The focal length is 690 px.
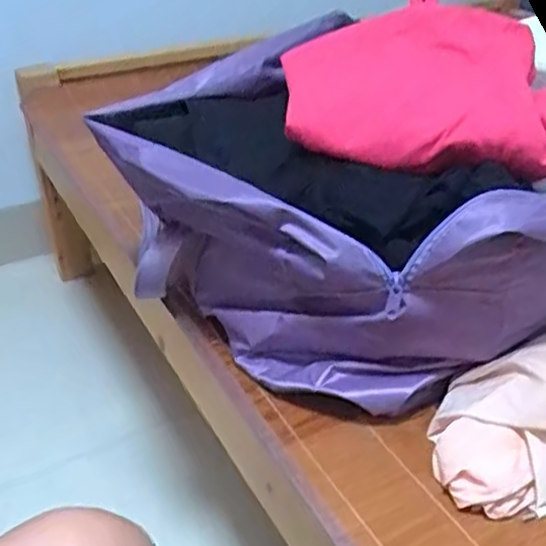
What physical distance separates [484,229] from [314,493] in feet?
0.764

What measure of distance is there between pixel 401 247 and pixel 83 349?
1.085 metres

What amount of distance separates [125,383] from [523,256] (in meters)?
1.034

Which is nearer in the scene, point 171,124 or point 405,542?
point 405,542

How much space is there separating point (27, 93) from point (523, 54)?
3.815 feet

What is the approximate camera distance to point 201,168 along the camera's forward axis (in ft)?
1.886

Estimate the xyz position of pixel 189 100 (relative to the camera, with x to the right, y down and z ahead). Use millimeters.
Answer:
(-81, -169, 671)

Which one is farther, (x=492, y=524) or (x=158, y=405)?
(x=158, y=405)

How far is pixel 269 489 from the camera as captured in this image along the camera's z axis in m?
0.640

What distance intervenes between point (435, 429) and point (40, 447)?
0.989m

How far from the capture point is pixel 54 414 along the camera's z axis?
4.558 ft

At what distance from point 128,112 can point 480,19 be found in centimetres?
33.7

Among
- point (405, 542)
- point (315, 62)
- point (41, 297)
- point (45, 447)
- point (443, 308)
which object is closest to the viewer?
point (405, 542)

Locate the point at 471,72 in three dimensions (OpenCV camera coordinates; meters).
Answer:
(0.169, -0.170, 0.580)

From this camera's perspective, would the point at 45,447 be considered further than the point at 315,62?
Yes

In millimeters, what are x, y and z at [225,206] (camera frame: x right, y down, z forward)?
(-38, -54, 550)

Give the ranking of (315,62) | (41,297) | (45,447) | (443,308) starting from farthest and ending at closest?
1. (41,297)
2. (45,447)
3. (315,62)
4. (443,308)

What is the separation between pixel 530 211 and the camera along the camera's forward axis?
49.4 centimetres

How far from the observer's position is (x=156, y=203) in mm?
642

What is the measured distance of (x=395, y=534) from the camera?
0.496m

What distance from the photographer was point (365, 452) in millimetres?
557

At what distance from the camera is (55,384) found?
1.437m

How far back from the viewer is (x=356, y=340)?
582 mm
